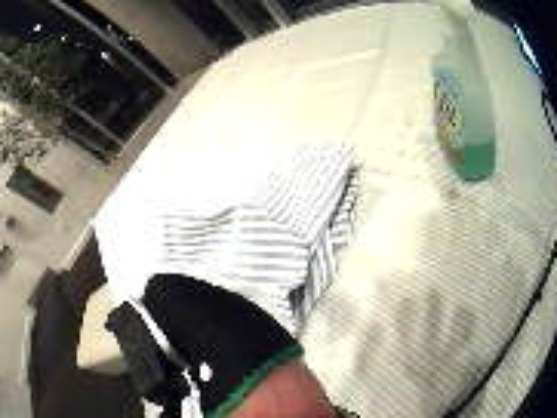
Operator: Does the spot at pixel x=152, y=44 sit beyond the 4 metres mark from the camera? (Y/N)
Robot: N
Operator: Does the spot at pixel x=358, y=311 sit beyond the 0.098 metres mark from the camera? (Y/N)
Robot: Y
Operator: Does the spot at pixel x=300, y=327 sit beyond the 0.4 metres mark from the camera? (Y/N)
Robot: N
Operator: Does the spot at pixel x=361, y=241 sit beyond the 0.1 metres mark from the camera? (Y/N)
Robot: Y
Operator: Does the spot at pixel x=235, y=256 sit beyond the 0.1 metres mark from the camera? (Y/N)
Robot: Y
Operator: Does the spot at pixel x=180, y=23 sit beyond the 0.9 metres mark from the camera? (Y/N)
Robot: Y
